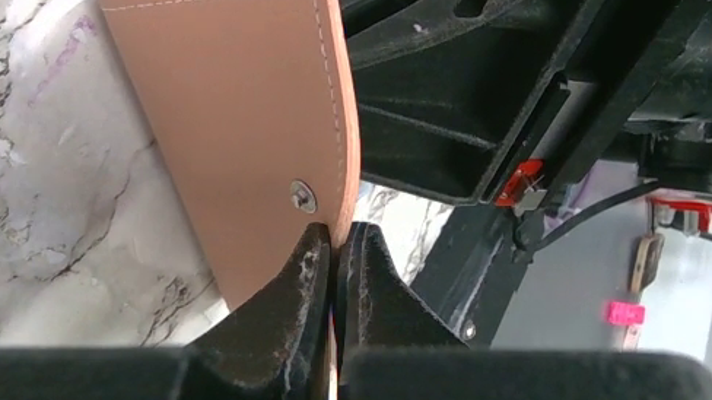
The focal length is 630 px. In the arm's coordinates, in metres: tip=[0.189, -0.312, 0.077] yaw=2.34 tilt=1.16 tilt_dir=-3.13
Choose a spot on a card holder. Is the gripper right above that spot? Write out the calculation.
Card holder: pixel (231, 40)
Spot straight below the gripper: (247, 220)
Offset right in the image ≈ -0.020 m
Offset up in the image ≈ 0.046 m
Image right, in the arm's axes = (cos(yaw), sin(yaw)) = (cos(2.34), sin(2.34)) = (-0.696, 0.718)
Image up, in the arm's axes = (-sin(yaw), cos(yaw)) = (-0.718, -0.696)
Move = offset right * image right + offset up * image up = -0.020 * (-0.696, 0.718) + 0.046 * (-0.718, -0.696) = (-0.019, -0.046) m
Goal = tip + move = (0.189, -0.312) + (-0.019, -0.046) = (0.170, -0.358) m
Length of the move = sqrt((-0.019)^2 + (-0.046)^2) = 0.050 m
Lined up (within 0.02 m)? 0.050 >= 0.02, so no
